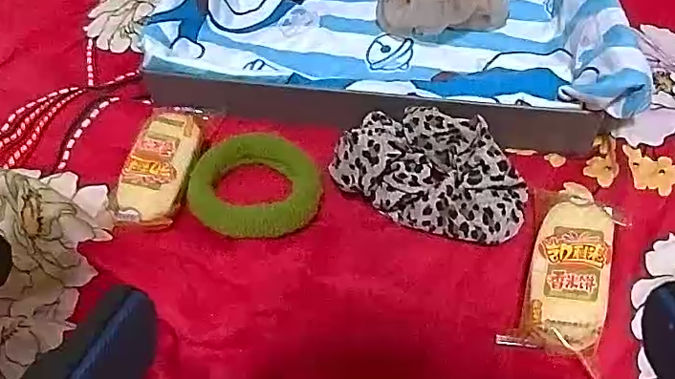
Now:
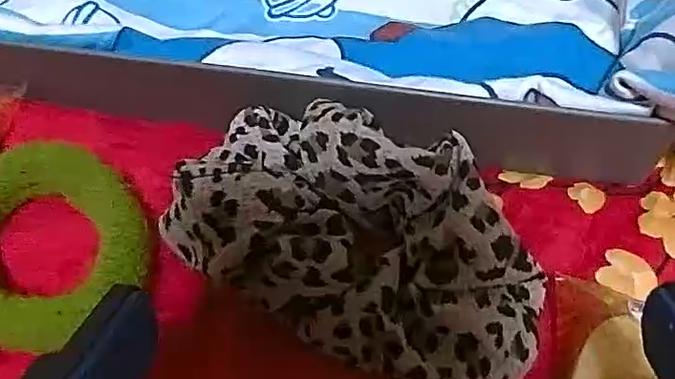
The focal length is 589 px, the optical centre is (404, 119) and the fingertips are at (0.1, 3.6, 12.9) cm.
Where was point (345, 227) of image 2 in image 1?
[427, 160]
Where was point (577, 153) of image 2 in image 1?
[547, 134]
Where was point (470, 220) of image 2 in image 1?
[487, 152]
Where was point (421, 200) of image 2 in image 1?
[463, 144]
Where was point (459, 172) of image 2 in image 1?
[481, 132]
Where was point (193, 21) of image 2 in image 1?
[326, 72]
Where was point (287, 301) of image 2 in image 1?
[400, 196]
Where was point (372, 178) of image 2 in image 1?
[441, 133]
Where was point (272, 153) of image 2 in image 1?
[389, 129]
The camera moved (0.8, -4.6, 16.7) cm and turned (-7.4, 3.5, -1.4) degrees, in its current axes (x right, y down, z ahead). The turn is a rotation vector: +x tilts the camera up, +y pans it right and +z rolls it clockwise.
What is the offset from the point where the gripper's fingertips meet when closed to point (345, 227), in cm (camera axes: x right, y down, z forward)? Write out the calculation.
In image 1: (427, 160)
Lens distortion: small
Corrected for the turn = (427, 160) rotated by (7.4, -3.5, 1.4) degrees = (391, 84)
Shift in y = 84 - 227 = -143 px
Pixels from centre = 84 - 119 = -35 px
Depth = (focal length · move down - pixels from centre · move ahead) / shift = (589 · (-4.6) - (-35) · 16.7) / (-143) = (-2709.4 - (-584.5)) / (-143) = -2124.9 / (-143) = 14.9 cm
Right of the camera = (x - centre x) · depth / focal length = (345 - 404) · 14.9 / 589 = -1.5 cm
Down from the camera = (y - centre y) · depth / focal length = (227 - 119) · 14.9 / 589 = 2.7 cm
Offset = (right, down, depth) - fingertips = (-1.5, 2.7, 14.9) - (0.1, 3.6, 12.9) = (-1.6, -0.9, 2.0) cm
Between the fingers? no
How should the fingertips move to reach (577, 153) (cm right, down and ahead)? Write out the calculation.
In image 1: (547, 134)
Lens distortion: small
Corrected for the turn = (547, 134) rotated by (7.4, -3.5, 1.4) degrees = (510, 61)
Shift in y = 61 - 153 = -92 px
Pixels from centre = 61 - 119 = -58 px
Depth = (focal length · move down - pixels from centre · move ahead) / shift = (589 · (-4.6) - (-58) · 16.7) / (-92) = (-2709.4 - (-968.6)) / (-92) = -1740.8 / (-92) = 18.9 cm
Right of the camera = (x - centre x) · depth / focal length = (577 - 404) · 18.9 / 589 = 5.6 cm
Down from the camera = (y - centre y) · depth / focal length = (153 - 119) · 18.9 / 589 = 1.1 cm
Offset = (right, down, depth) - fingertips = (5.6, 1.1, 18.9) - (0.1, 3.6, 12.9) = (5.5, -2.5, 6.0) cm
Between the fingers? no
